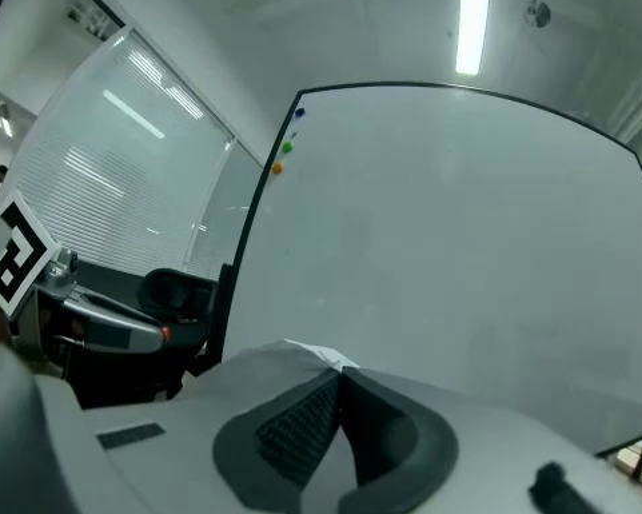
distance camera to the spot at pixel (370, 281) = 0.328 m
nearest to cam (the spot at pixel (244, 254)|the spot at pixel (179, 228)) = The spot at pixel (244, 254)
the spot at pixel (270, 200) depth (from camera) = 0.444 m
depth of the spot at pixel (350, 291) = 0.334 m
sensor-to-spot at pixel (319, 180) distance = 0.418 m
